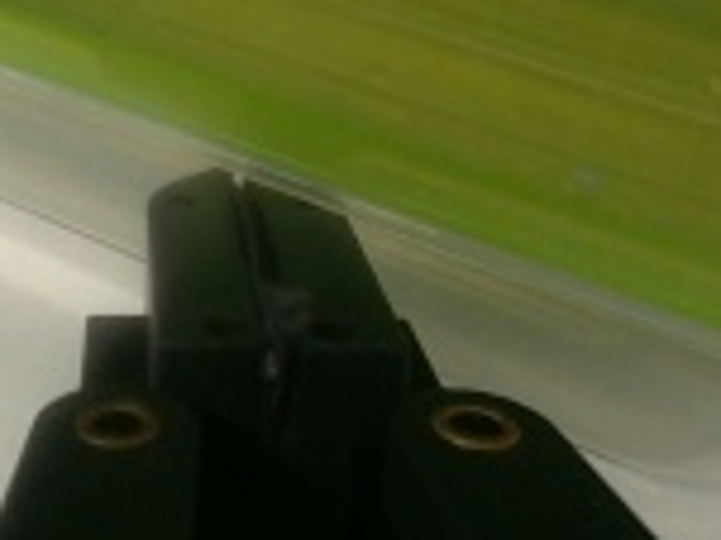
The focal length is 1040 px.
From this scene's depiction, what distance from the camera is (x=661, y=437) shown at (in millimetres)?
122

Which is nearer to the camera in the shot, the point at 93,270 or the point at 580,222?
the point at 580,222

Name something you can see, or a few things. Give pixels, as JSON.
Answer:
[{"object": "clear plastic container", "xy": [126, 155]}]

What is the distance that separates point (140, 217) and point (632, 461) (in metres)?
0.065

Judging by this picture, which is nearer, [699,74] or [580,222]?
[580,222]

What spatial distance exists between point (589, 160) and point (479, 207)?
7.0 cm

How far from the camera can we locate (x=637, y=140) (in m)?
0.165

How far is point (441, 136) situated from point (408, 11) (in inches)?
1.03

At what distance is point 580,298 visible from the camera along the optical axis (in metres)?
0.096

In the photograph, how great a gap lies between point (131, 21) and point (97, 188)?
0.164 feet

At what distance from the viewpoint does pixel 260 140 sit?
0.089m

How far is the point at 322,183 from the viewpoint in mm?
92

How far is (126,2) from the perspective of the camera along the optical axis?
17.4cm

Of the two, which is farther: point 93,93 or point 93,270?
point 93,270

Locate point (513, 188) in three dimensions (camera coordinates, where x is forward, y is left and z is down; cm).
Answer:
(9.7, -1.3, -0.7)

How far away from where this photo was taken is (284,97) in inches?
3.63

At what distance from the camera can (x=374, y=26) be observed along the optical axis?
174 millimetres

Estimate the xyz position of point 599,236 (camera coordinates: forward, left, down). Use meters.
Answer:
(0.094, -0.019, -0.003)
